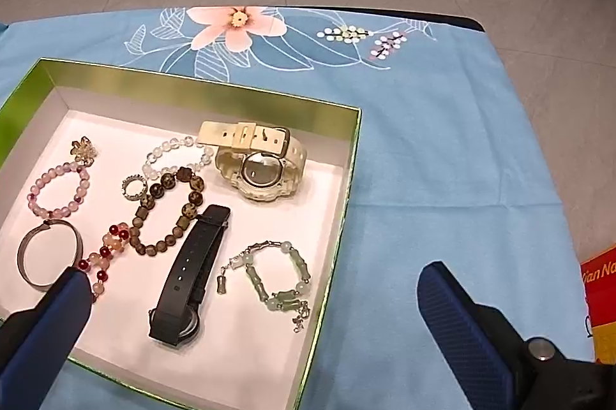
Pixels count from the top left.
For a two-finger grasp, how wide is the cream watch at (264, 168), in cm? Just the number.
6.2
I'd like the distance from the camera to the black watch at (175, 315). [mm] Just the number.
227
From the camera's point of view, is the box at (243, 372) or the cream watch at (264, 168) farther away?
cream watch
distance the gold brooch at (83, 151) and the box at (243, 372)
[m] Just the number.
0.220
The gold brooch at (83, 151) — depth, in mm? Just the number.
316
